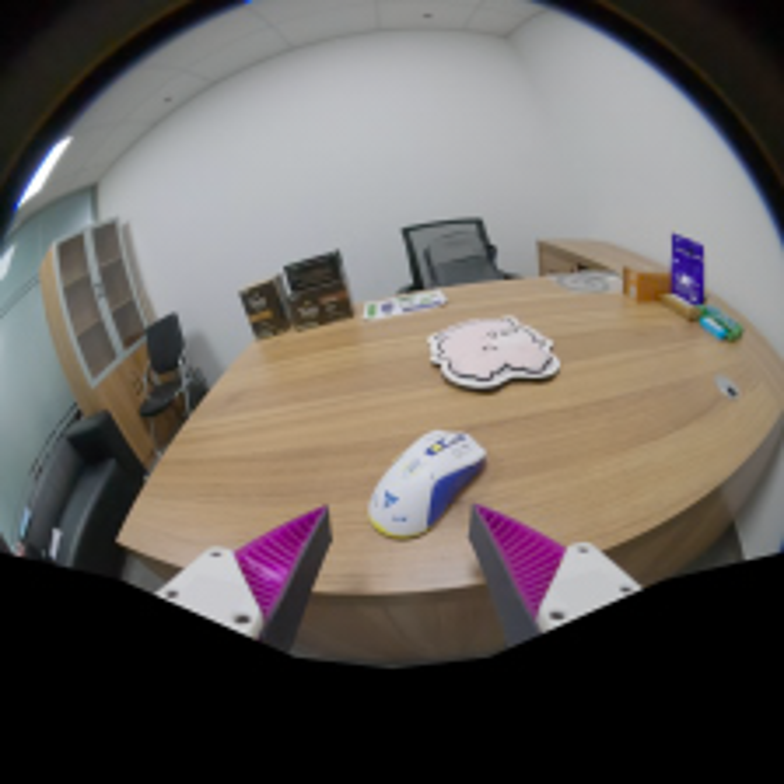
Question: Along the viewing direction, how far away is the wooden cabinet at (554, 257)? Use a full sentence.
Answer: In camera coordinates, the wooden cabinet at (554, 257) has a depth of 124 cm.

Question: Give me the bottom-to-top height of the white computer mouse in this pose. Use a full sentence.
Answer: The white computer mouse rises 3 cm from the table.

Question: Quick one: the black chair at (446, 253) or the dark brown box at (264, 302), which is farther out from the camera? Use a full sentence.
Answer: For the dark brown box at (264, 302) versus the black chair at (446, 253), the deeper object is the black chair.

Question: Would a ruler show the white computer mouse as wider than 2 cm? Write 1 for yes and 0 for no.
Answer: 1

